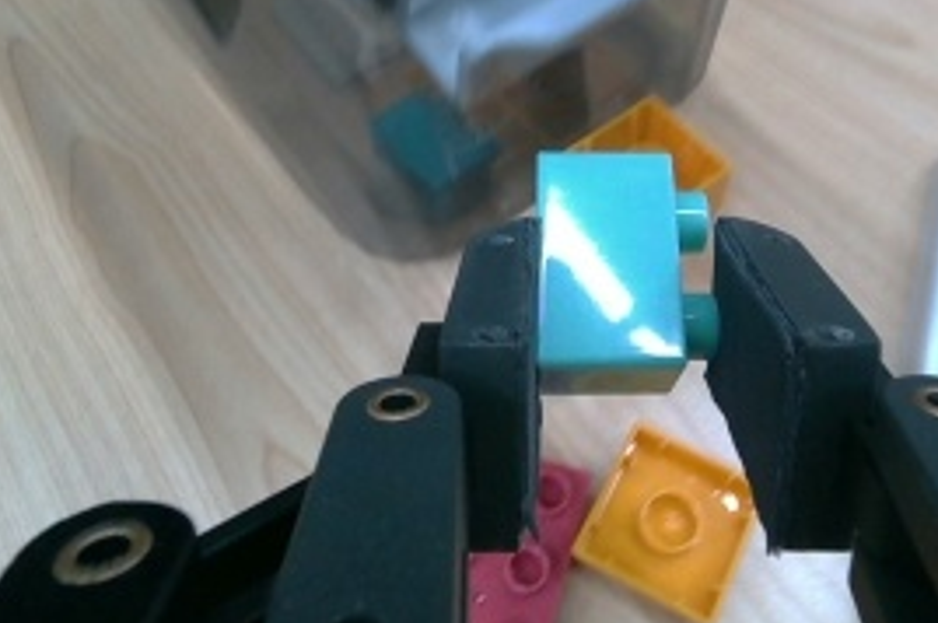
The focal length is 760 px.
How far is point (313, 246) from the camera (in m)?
0.214
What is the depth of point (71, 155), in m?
0.235
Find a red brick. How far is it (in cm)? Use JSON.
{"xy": [526, 589], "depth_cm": 15.5}
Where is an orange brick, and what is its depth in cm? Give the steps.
Location: (677, 516)
Opposite edges: (600, 488), (741, 558)
Size in the image = sqrt((741 - 600)**2 + (558 - 488)**2) = 157 px
Actual size ~ 3.2 cm
Distance from the camera = focal length * actual size / size in the image = 760 * 3.2 / 157 = 15.5 cm
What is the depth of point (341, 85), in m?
0.131
